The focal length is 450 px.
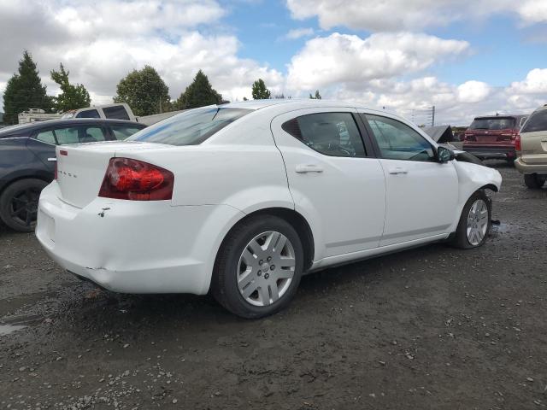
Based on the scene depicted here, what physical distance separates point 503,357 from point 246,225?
1699 mm

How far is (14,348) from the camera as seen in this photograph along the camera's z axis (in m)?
2.74

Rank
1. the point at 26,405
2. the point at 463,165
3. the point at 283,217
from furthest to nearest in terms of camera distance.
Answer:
the point at 463,165 > the point at 283,217 > the point at 26,405

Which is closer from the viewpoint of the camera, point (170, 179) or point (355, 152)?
point (170, 179)

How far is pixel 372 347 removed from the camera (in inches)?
107

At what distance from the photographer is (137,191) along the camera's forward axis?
8.32 feet

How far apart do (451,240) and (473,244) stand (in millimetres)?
269

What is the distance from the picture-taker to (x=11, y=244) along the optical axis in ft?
17.4

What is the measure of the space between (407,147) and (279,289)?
1830mm

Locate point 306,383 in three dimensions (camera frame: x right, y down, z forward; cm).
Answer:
(17, 93, 233)

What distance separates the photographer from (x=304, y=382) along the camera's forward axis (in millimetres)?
2350

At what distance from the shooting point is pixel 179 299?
344 cm

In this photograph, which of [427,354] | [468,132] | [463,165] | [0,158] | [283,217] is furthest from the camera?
[468,132]

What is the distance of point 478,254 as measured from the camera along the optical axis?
4.59m

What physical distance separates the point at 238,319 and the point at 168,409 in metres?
0.97

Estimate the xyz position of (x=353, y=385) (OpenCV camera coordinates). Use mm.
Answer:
(411, 929, 2316)

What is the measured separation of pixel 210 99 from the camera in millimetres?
57906

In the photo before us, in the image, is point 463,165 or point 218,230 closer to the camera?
point 218,230

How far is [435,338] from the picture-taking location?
2.81 metres

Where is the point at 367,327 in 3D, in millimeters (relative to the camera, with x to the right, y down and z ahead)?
(617, 809, 2973)

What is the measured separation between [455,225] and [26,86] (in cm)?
6585

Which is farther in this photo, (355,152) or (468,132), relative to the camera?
(468,132)

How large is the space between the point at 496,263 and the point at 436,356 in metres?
2.11
